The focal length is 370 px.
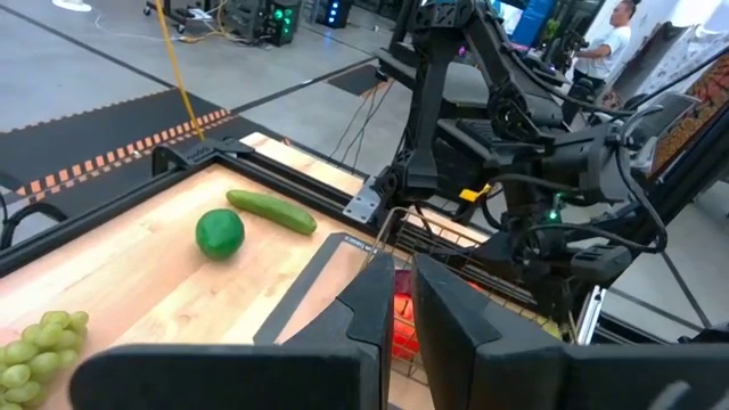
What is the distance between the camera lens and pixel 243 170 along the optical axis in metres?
0.728

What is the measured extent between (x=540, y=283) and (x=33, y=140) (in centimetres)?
239.8

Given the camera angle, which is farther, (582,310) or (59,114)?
(59,114)

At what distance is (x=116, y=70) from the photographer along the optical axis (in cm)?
273.4

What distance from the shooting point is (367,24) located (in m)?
6.075

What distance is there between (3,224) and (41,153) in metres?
0.893

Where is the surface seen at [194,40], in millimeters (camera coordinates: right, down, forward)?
(-1776, -1722, 3750)

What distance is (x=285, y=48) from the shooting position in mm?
4505

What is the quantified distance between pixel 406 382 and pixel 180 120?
97.91 inches

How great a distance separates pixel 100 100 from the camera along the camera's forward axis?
2337mm

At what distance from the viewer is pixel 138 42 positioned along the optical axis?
10.684 feet

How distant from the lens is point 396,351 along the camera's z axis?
1.525 ft

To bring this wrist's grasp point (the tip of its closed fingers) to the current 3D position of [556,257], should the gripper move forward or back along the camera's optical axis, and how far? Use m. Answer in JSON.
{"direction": "forward", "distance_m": 0.304}

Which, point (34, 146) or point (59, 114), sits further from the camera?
point (59, 114)

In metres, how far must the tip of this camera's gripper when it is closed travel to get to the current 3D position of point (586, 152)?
0.333

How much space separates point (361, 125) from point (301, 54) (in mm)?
1803

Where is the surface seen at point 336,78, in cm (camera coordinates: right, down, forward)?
(-35.1, -148.2, 418.9)

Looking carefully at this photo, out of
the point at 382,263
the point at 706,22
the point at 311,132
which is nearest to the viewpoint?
the point at 382,263

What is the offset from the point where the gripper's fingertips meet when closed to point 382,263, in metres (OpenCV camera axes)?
(-0.006, -0.004, -0.012)

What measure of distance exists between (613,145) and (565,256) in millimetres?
128

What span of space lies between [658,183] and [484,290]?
1.025ft

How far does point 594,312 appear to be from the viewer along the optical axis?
0.593 m

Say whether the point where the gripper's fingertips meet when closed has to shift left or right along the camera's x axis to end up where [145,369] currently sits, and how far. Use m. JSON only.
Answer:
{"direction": "left", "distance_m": 0.032}

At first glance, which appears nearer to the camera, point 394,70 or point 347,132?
point 394,70

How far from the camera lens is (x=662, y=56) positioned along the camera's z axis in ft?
13.852

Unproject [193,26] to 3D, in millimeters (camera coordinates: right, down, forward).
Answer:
(-1887, -1966, 3956)

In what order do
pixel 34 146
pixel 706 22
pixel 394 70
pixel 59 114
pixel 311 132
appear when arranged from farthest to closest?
pixel 706 22, pixel 311 132, pixel 59 114, pixel 34 146, pixel 394 70
